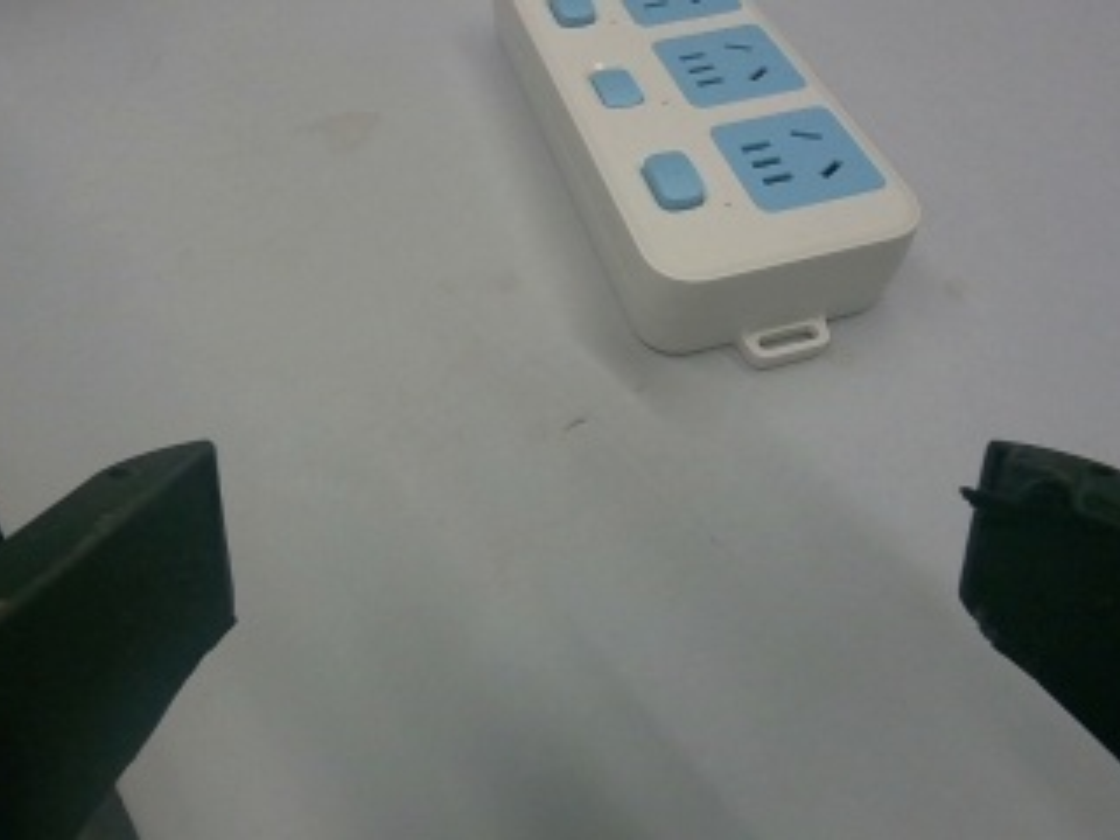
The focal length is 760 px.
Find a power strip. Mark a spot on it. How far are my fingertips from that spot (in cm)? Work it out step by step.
Where the fingertips would meet: pixel (587, 463), depth ≈ 11.2 cm
Power strip: pixel (747, 204), depth ≈ 18.2 cm
Forward = object depth - fingertip depth = 18.2 - 11.2 = 7.0 cm
Right of the fingertips ≈ 4.4 cm
Down from the fingertips ≈ -5.8 cm
Straight-line distance = √(forward² + right² + down²) = √(7.0² + 4.4² + (-5.8)²) = 10.1 cm
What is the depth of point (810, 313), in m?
0.19
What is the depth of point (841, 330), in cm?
19.6
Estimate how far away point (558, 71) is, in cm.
21.4
